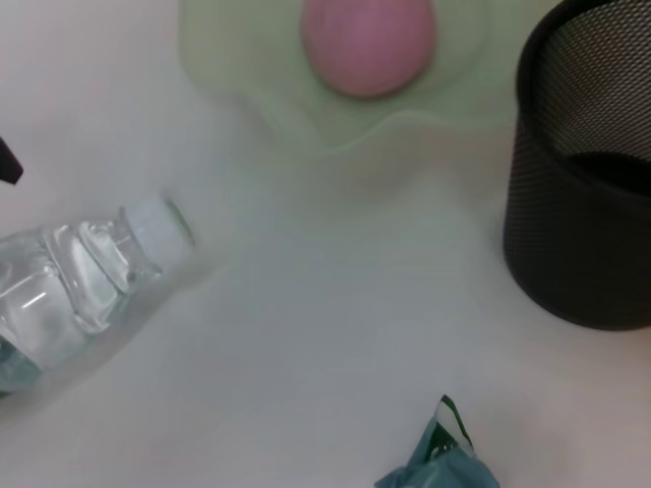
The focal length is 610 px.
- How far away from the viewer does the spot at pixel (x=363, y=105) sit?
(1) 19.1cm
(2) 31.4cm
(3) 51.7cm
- 2
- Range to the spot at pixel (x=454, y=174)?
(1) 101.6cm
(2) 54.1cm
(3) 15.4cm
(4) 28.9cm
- 4
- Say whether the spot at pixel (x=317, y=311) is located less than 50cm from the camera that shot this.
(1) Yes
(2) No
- 1
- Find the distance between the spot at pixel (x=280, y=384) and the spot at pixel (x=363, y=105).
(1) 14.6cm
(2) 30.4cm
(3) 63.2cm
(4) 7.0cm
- 1
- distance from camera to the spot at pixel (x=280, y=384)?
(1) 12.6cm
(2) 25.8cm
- 2
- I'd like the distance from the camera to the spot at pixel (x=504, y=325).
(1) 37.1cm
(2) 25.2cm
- 2
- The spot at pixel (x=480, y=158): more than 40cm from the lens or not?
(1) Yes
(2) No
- 2
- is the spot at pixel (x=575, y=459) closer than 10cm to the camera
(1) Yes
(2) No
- 2
